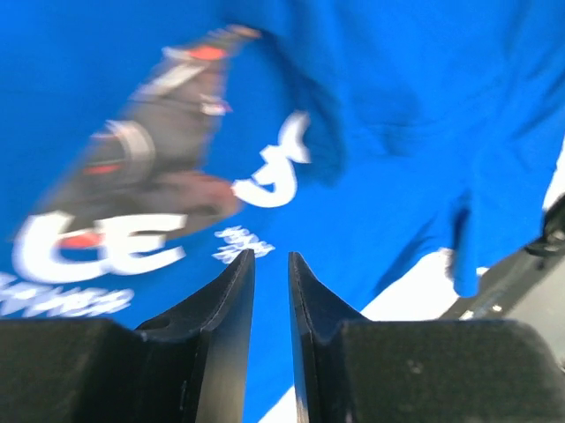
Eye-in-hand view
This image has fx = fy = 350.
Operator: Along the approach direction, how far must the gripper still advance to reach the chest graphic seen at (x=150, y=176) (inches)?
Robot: I'd say 1.0 in.
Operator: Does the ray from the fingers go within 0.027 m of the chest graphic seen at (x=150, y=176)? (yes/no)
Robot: No
